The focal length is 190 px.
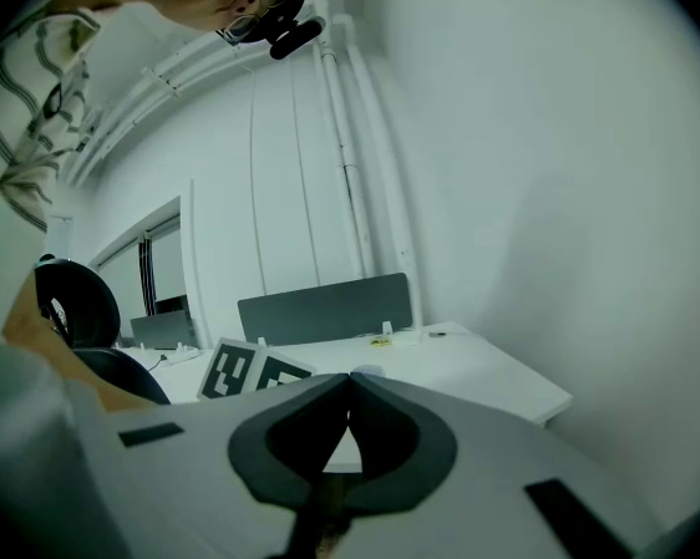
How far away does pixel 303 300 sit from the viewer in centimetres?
80.4

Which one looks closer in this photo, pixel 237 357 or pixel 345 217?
pixel 237 357

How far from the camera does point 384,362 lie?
1.793ft

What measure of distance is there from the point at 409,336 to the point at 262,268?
0.787 meters

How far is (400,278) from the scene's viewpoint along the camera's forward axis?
76.9 cm

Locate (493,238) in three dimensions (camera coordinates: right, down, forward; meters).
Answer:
(0.484, -0.141, 0.541)

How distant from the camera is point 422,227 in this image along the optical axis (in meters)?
0.887

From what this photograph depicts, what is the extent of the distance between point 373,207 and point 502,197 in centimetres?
57.0

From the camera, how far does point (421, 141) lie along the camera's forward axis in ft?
2.840

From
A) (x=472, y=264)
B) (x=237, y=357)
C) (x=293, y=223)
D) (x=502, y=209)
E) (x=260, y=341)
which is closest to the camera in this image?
(x=237, y=357)

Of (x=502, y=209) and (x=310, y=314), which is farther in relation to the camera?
(x=310, y=314)

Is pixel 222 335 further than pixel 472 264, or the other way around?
pixel 222 335

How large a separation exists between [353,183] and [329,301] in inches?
21.89

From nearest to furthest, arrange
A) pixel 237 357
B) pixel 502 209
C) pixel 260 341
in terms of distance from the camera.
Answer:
1. pixel 237 357
2. pixel 502 209
3. pixel 260 341

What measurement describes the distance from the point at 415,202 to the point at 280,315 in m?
0.846

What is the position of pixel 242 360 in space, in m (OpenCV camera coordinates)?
(-0.091, 0.068, 0.140)

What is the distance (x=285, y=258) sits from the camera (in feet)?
3.079

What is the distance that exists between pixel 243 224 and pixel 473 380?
3.876ft

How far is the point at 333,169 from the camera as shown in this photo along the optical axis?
884 mm

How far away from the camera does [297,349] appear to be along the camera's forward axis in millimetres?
768

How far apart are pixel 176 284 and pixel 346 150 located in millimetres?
1553

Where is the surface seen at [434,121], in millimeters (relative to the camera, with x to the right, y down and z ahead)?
(394, -751, 699)

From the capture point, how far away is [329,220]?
0.913 metres
